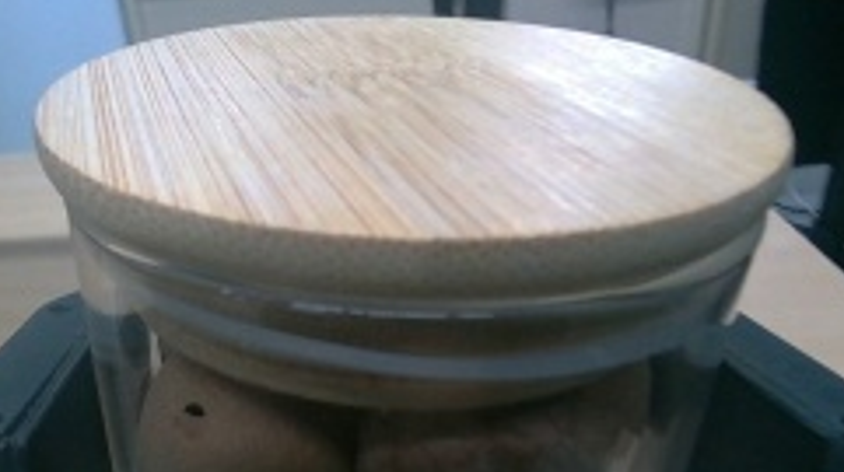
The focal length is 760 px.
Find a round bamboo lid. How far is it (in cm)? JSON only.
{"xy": [376, 159], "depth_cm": 6.2}
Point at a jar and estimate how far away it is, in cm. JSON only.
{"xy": [418, 215], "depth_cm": 5.3}
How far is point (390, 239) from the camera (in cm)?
5.0
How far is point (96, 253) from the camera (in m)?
0.062
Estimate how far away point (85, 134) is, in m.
0.066
